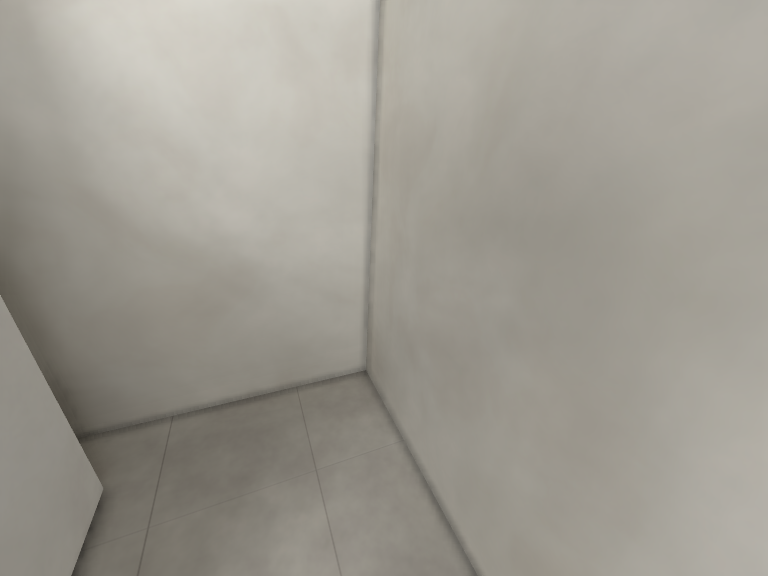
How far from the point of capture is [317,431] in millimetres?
1138

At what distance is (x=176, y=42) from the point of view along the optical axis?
2.483ft

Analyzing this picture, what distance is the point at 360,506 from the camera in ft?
2.999

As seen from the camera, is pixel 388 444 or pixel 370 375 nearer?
pixel 388 444

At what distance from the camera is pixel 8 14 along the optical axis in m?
0.643

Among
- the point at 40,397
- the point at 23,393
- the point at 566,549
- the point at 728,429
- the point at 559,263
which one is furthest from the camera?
the point at 40,397

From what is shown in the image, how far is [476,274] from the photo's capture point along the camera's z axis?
64.4 cm

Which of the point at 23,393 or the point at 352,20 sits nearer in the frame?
the point at 23,393

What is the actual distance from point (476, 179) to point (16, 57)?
3.342 ft

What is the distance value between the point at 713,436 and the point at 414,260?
0.658m

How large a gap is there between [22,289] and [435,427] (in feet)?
3.915

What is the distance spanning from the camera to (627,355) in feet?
1.293

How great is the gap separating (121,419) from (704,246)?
5.112 ft

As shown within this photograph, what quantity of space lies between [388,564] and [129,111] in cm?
131.8

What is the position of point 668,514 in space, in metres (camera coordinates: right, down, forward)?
(0.343, 0.273, 0.374)

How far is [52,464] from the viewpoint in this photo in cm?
70.8

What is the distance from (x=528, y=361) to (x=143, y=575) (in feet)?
3.365

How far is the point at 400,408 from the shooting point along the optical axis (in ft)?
3.672

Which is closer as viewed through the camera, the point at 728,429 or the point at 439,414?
the point at 728,429

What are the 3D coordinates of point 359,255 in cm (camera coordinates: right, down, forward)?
(-9.4, -12.5, 119.3)

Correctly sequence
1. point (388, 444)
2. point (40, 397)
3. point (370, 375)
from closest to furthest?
point (40, 397)
point (388, 444)
point (370, 375)

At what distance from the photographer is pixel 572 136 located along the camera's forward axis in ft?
1.391

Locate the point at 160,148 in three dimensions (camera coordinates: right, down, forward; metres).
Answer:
(-0.597, -0.372, 0.828)
